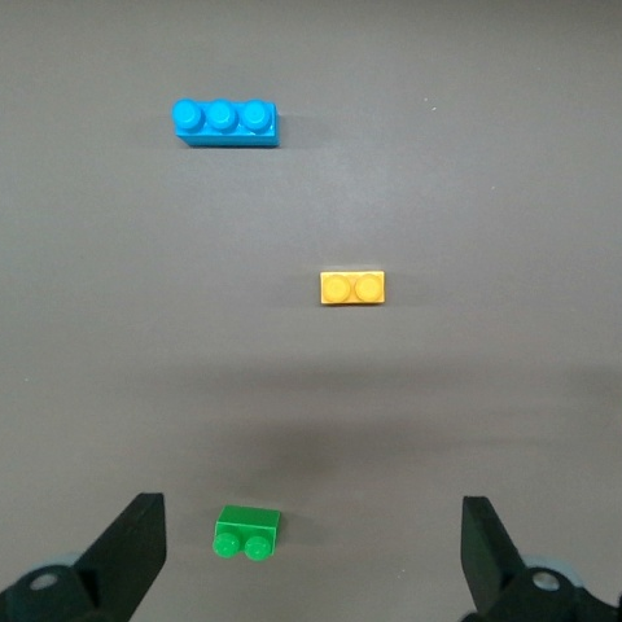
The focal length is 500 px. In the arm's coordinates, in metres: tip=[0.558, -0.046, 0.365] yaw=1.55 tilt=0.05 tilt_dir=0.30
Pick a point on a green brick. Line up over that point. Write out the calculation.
Green brick: at (246, 530)
Spot straight below the gripper: (332, 329)
Error right in the image ≈ -0.094 m
Error up in the image ≈ -0.202 m
Image right, in the arm's axes = (cos(yaw), sin(yaw)) = (cos(1.55), sin(1.55)) = (0.021, 1.000)
Image up, in the arm's axes = (-sin(yaw), cos(yaw)) = (-1.000, 0.021)
Move = error right × image right + error up × image up = -0.094 × (0.021, 1.000) + (-0.202) × (-1.000, 0.021) = (0.200, -0.098) m
New position = tip + move = (0.558, -0.046) + (0.200, -0.098) = (0.758, -0.144) m
Distance to move = √(0.200² + (-0.098)²) = 0.223 m
Lined up before moving (within 0.02 m)? 0.223 ≥ 0.02, so no
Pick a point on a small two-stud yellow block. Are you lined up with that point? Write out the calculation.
Small two-stud yellow block: at (341, 288)
Spot straight below the gripper: (332, 329)
Error right in the image ≈ 0.010 m
Error up in the image ≈ 0.046 m
Image right, in the arm's axes = (cos(yaw), sin(yaw)) = (cos(1.55), sin(1.55)) = (0.021, 1.000)
Image up, in the arm's axes = (-sin(yaw), cos(yaw)) = (-1.000, 0.021)
Move = error right × image right + error up × image up = 0.010 × (0.021, 1.000) + 0.046 × (-1.000, 0.021) = (-0.046, 0.011) m
New position = tip + move = (0.558, -0.046) + (-0.046, 0.011) = (0.512, -0.035) m
Distance to move = √((-0.046)² + 0.011²) = 0.047 m
Lined up (within 0.02 m)? 0.047 ≥ 0.02, so no
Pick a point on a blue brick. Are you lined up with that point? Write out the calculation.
Blue brick: at (220, 122)
Spot straight below the gripper: (332, 329)
Error right in the image ≈ -0.098 m
Error up in the image ≈ 0.204 m
Image right, in the arm's axes = (cos(yaw), sin(yaw)) = (cos(1.55), sin(1.55)) = (0.021, 1.000)
Image up, in the arm's axes = (-sin(yaw), cos(yaw)) = (-1.000, 0.021)
Move = error right × image right + error up × image up = -0.098 × (0.021, 1.000) + 0.204 × (-1.000, 0.021) = (-0.206, -0.094) m
New position = tip + move = (0.558, -0.046) + (-0.206, -0.094) = (0.352, -0.140) m
Distance to move = √((-0.206)² + (-0.094)²) = 0.226 m
Lined up (within 0.02 m)? 0.226 ≥ 0.02, so no
